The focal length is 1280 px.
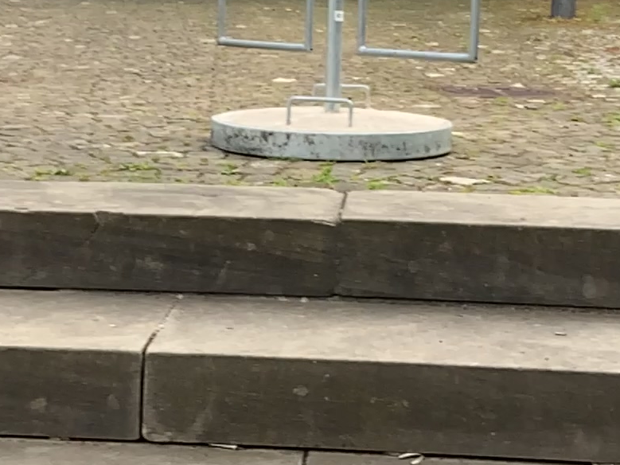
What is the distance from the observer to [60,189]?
2.47 meters

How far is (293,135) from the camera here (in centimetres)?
295

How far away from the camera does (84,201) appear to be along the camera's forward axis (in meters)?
2.40

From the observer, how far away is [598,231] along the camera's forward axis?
2.35 m

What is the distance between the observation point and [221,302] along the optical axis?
6.99 feet

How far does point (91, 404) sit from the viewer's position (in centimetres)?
197

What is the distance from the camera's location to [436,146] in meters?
2.91

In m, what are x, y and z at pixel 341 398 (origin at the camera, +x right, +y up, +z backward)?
(0.05, -0.25, -1.95)

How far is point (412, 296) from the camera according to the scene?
2.15m

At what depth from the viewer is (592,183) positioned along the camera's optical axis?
267 centimetres
